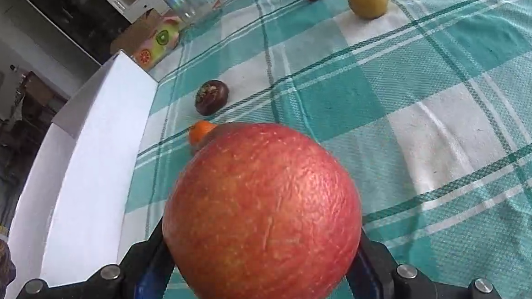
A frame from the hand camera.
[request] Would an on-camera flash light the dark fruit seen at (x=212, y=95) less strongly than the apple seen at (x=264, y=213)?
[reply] yes
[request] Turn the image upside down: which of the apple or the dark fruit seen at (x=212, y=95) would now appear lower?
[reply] the dark fruit
